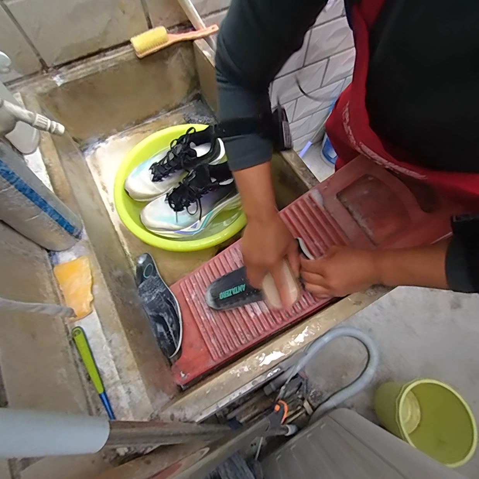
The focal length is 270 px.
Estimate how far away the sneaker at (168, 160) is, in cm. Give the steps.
Edge pixels: (125, 191), (218, 138)
Real size across the view ≈ 25.6 cm
Size in pixels = √((218 - 125)² + (191 - 138)²) = 107 px
Depth = focal length · real size / size in pixels = 270 · 25.6 / 107 = 64.6 cm
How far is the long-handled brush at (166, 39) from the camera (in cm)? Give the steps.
Edge pixels: (134, 51), (217, 25)
Real size across the view ≈ 22.1 cm
Size in pixels = √((217 - 134)² + (51 - 25)²) = 87 px
Depth = focal length · real size / size in pixels = 270 · 22.1 / 87 = 68.6 cm
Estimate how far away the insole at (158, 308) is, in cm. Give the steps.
Edge pixels: (139, 255), (178, 353)
Real size across the view ≈ 23.4 cm
Size in pixels = √((178 - 139)² + (353 - 255)²) = 105 px
Depth = focal length · real size / size in pixels = 270 · 23.4 / 105 = 60.2 cm
